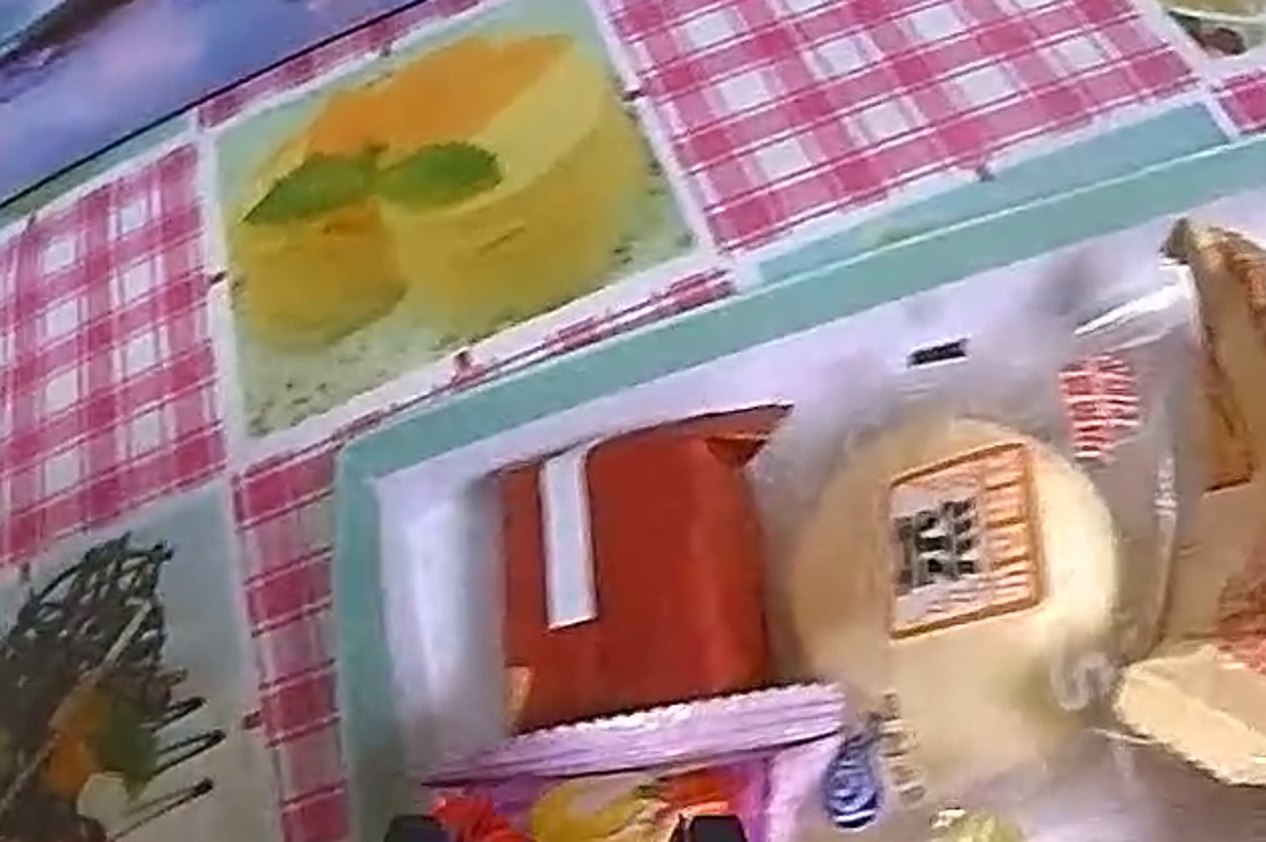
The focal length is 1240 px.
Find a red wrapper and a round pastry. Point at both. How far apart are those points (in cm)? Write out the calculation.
Red wrapper: pixel (631, 536), depth ≈ 21.1 cm
Round pastry: pixel (956, 565), depth ≈ 17.2 cm
Gap in the image plane ≈ 4.5 cm
Depth gap = 21.1 - 17.2 = 3.9 cm
Total distance = sqrt(gap in the image plane^2 + depth gap^2) = sqrt(4.5^2 + 3.9^2) = 6.0 cm
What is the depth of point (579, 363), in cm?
23.1
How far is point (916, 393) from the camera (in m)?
0.21
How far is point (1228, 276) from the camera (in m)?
0.18
